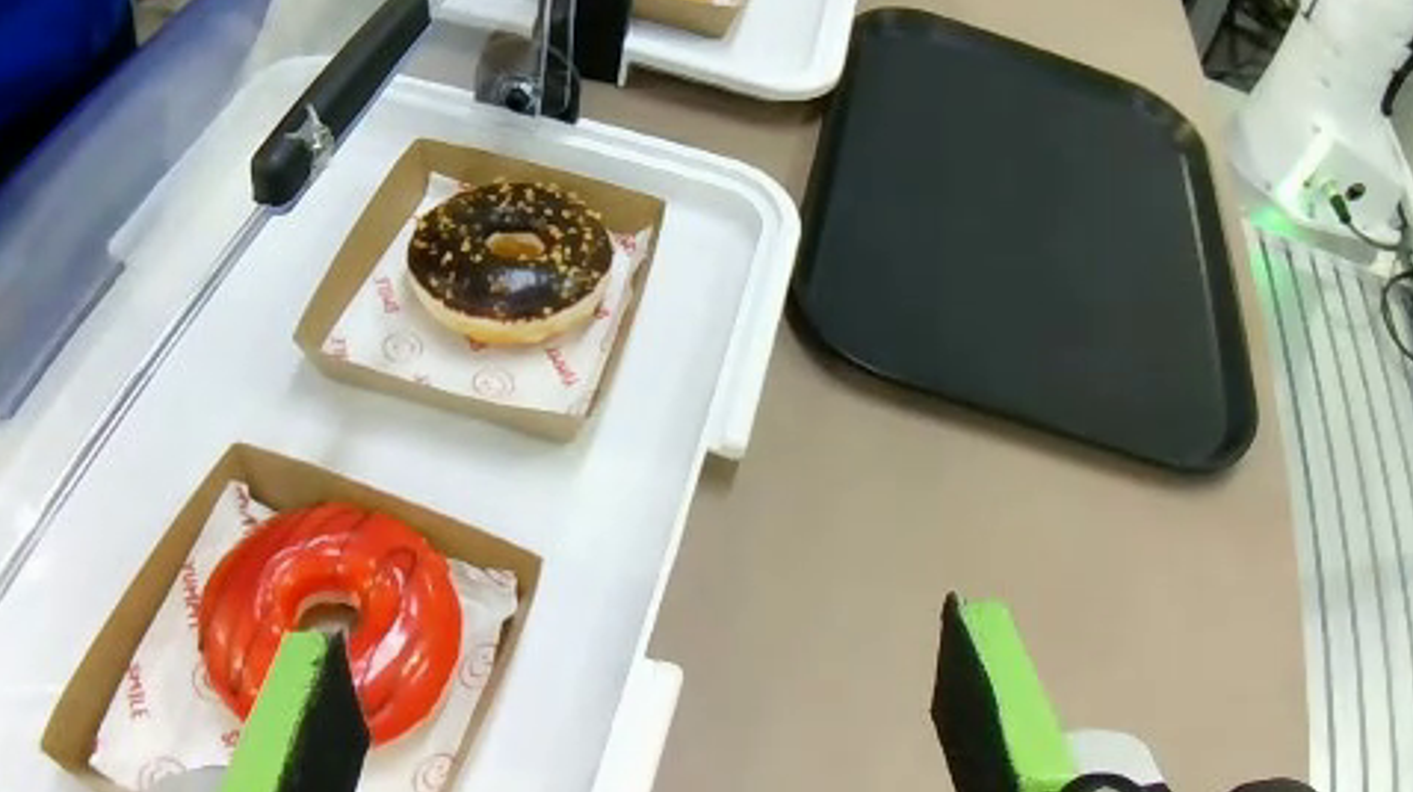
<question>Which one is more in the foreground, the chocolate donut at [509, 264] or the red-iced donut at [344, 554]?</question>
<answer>red-iced donut</answer>
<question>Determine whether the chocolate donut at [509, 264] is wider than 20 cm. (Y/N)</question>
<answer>N</answer>
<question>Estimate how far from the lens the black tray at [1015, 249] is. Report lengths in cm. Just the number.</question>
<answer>56.4</answer>
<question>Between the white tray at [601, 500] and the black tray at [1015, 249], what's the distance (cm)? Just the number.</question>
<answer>29.4</answer>
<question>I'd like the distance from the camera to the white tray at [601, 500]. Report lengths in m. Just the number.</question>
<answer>0.434</answer>
